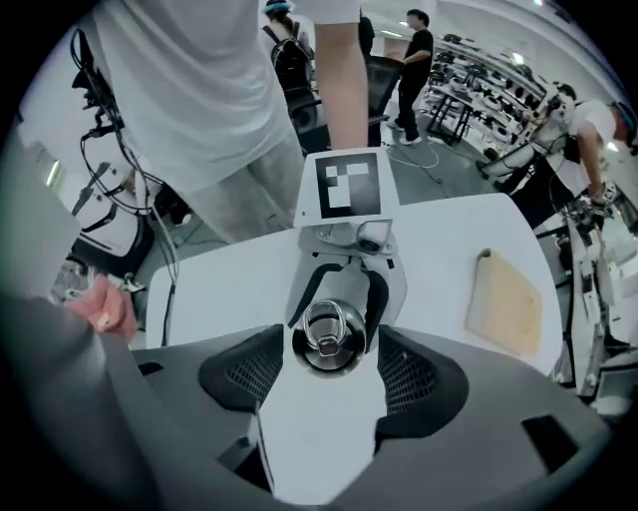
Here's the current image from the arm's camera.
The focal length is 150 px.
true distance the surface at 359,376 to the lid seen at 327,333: 7.1 inches.
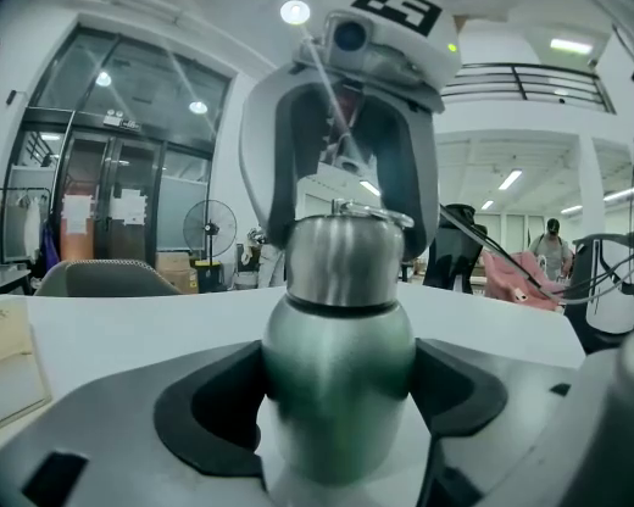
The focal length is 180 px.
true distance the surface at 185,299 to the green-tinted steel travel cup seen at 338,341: 16.5 inches.
